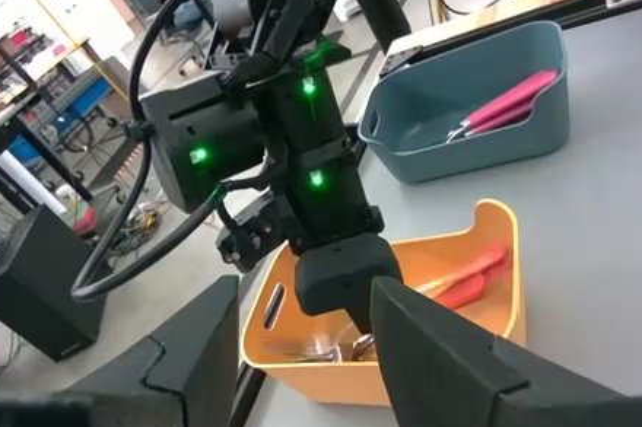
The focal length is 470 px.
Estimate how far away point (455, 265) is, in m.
0.387
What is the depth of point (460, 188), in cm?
48.6
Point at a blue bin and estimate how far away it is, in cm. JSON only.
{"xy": [432, 92], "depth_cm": 57.8}
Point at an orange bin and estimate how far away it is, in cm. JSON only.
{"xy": [345, 382], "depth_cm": 32.3}
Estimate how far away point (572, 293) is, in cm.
34.2
